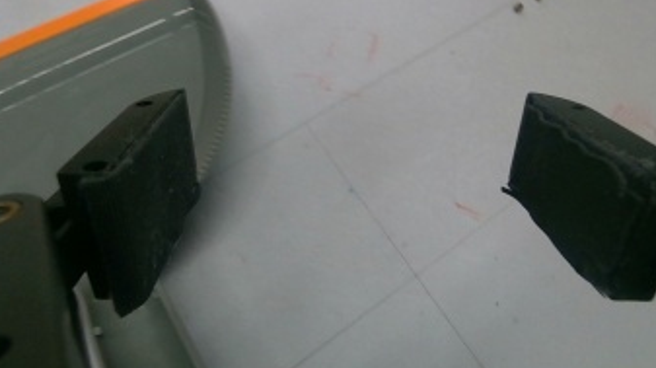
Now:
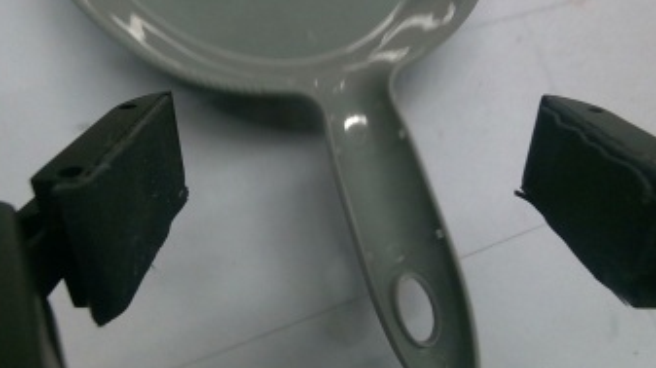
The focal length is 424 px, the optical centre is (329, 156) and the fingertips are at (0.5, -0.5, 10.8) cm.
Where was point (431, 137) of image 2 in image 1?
[234, 265]
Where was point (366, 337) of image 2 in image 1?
out of view
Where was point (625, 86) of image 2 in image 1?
[416, 157]
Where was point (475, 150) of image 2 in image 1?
[282, 266]
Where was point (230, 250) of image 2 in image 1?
out of view
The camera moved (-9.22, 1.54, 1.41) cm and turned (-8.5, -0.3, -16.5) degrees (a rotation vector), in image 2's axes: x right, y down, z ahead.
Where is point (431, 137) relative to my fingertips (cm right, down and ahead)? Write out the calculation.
Same point in image 1: (234, 265)
Lens distortion: small
With the camera's turn undone = (234, 265) rotated by (8.5, 0.3, 16.5) degrees = (221, 171)
Disparity in x = 221 - 431 = -210 px
Pixels from centre = 221 - 329 = -108 px
Depth = (focal length * move right - pixels from centre * move ahead) / disparity = (424 * (-9.22) - (-108) * 1.41) / (-210) = (-3909.28 - (-152.28)) / (-210) = -3757 / (-210) = 17.9 cm
Right of the camera = (x - centre x) * depth / focal length = (431 - 329) * 17.9 / 424 = 4.3 cm
Down from the camera = (y - centre y) * depth / focal length = (137 - 156) * 17.9 / 424 = -0.8 cm
From the fingertips = (right, down, depth) - fingertips = (4.3, -0.8, 17.9) - (0.5, -0.5, 10.8) = (3.8, -0.3, 7.1) cm
Would closing now pinch that exact spot? no
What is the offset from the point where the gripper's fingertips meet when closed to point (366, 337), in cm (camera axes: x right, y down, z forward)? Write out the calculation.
Same point in image 1: out of view, so can't triangulate
Depth: about 15.7 cm
Right of the camera = (x - centre x) * depth / focal length = (366 - 329) * 15.7 / 424 = 1.4 cm
Down from the camera = (y - centre y) * depth / focal length = (337 - 156) * 15.7 / 424 = 6.7 cm
From the fingertips = (right, down, depth) - fingertips = (1.4, 6.7, 15.7) - (0.5, -0.5, 10.8) = (0.9, 7.2, 4.9) cm
Would closing now pinch that exact spot? no
